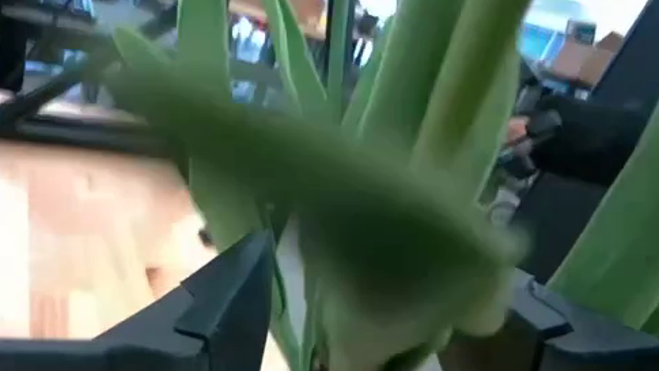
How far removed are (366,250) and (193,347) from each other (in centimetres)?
2.9

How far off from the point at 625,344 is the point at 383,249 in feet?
0.109

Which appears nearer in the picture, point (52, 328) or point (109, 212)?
point (52, 328)

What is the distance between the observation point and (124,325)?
0.061m

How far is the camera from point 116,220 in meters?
0.468

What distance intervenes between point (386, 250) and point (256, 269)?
0.028m

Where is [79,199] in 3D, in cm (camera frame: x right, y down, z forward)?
(-28.2, 1.5, 47.7)

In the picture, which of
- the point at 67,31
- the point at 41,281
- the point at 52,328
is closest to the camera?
the point at 52,328

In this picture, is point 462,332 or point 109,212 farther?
point 109,212

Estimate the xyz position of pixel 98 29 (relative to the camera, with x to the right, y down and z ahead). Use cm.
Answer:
(-54.8, -37.1, 99.8)

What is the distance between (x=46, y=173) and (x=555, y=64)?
10.505 ft

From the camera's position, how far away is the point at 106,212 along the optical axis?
1.557 ft

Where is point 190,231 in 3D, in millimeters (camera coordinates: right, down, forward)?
(-162, 54, 505)

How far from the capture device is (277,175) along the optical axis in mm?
74

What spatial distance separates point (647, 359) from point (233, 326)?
5.3 cm

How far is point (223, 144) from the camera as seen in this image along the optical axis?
0.079m

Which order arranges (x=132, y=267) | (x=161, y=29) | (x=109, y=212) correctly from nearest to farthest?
(x=132, y=267), (x=109, y=212), (x=161, y=29)

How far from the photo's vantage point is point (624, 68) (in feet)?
7.614

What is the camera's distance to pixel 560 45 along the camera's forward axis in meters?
3.023

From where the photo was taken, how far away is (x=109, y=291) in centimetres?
37.2

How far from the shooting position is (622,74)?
2320mm

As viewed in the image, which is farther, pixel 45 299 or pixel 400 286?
pixel 45 299

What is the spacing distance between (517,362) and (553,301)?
0.012 metres
